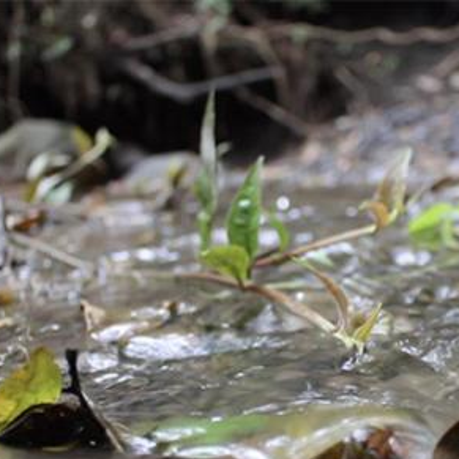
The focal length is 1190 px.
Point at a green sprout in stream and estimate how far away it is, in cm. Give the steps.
Position in the image: (248, 238)
Edge pixels: (194, 191), (380, 305)
Apparent size = √((380 − 194)² + (305 − 191)²) = 218 px
Actual size ≈ 12.3 cm
Depth = focal length × actual size ÷ apparent size = 1190 × 12.3 ÷ 218 = 67.1 cm
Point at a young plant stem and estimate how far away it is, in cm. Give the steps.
Position in the image: (268, 297)
Edge pixels: (175, 275), (335, 325)
Apparent size = √((335 − 175)² + (325 − 275)²) = 168 px
Actual size ≈ 9.2 cm
Depth = focal length × actual size ÷ apparent size = 1190 × 9.2 ÷ 168 = 65.2 cm
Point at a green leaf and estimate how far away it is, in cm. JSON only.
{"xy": [14, 396], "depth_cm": 49.2}
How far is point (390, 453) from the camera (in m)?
0.47
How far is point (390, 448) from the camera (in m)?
0.47
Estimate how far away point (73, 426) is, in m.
0.50
